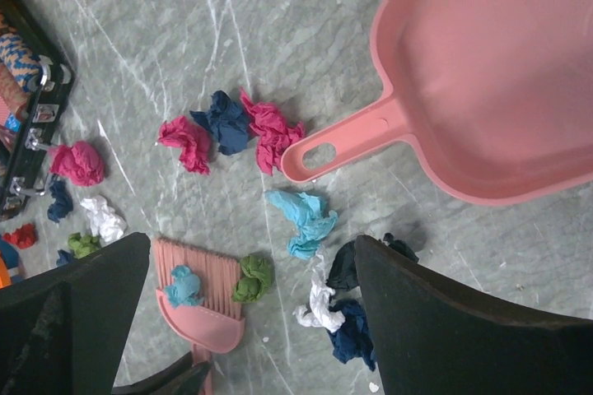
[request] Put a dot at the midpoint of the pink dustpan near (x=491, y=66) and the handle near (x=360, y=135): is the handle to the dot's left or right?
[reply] Left
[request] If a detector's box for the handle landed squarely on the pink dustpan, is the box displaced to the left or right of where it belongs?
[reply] Right
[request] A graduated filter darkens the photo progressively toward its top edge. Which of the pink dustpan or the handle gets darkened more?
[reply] The pink dustpan
